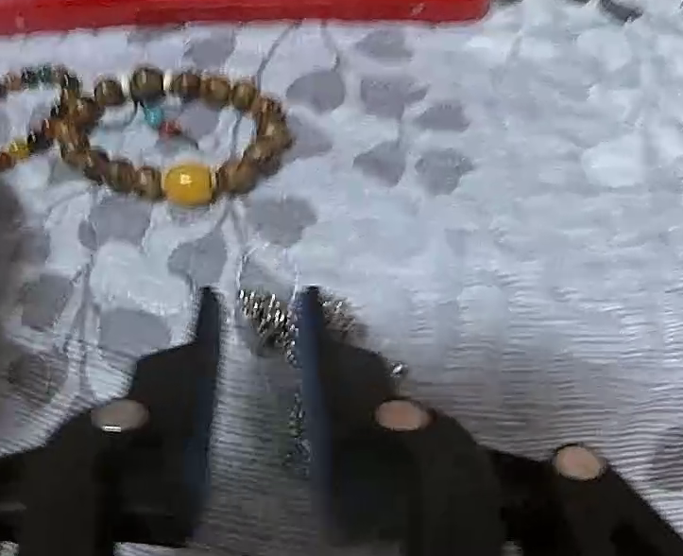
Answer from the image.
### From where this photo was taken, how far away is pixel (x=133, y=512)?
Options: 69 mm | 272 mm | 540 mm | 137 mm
69 mm

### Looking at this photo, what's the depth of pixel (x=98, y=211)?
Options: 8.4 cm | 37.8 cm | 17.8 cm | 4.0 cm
17.8 cm

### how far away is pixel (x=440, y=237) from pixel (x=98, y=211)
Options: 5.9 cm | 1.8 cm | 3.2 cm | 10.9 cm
10.9 cm

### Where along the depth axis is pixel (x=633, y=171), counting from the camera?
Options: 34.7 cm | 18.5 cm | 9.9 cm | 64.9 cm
18.5 cm

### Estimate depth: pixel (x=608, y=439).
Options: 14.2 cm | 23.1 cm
14.2 cm

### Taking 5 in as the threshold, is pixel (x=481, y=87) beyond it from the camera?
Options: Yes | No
Yes

